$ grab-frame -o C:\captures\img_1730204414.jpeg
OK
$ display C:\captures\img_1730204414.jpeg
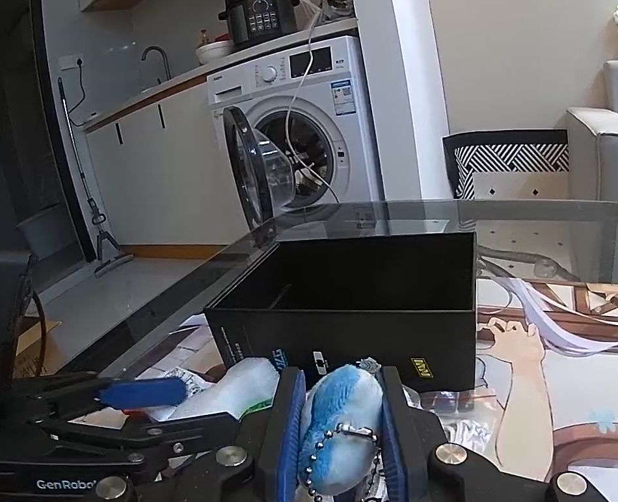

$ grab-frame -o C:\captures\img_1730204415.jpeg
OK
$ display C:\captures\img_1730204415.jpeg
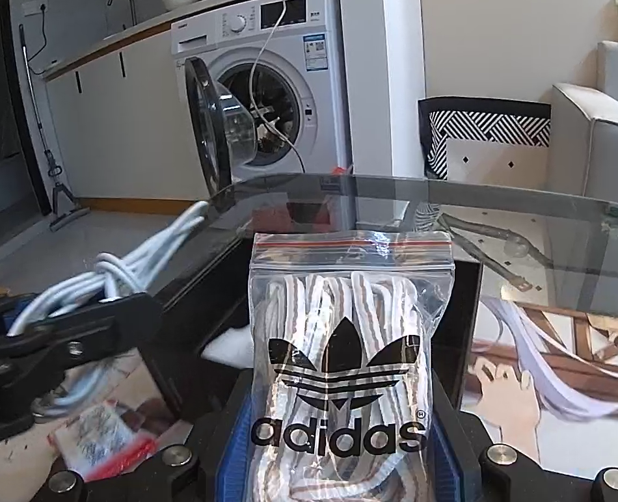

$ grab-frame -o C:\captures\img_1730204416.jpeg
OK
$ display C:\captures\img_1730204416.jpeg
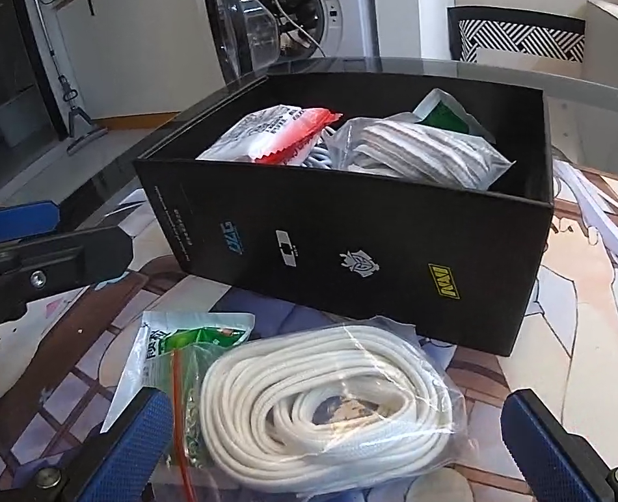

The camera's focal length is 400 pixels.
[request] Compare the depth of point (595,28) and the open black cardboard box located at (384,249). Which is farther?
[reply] point (595,28)
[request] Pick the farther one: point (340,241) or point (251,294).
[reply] point (251,294)
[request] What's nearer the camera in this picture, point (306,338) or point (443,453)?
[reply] point (443,453)
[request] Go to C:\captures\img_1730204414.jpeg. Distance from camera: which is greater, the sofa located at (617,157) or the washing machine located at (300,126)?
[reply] the washing machine
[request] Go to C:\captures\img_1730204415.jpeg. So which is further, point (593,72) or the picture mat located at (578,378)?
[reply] point (593,72)
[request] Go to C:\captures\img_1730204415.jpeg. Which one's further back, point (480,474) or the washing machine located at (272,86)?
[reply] the washing machine located at (272,86)
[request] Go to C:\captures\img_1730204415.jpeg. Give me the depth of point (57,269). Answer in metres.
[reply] 1.48 m
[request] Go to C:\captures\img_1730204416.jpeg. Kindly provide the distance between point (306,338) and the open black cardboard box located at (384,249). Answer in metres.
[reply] 0.04 m
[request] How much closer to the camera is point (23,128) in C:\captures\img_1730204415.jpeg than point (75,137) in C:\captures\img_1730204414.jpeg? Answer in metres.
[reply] 0.28 m
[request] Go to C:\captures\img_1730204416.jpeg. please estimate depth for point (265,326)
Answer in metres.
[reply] 0.18 m
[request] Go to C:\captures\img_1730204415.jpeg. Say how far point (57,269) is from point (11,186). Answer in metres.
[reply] 1.58 m
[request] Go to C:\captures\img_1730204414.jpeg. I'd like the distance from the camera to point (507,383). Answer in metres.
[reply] 0.23 m
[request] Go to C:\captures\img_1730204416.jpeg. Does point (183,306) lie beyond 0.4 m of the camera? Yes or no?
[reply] no
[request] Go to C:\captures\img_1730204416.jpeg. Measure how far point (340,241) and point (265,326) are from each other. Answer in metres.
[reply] 0.06 m
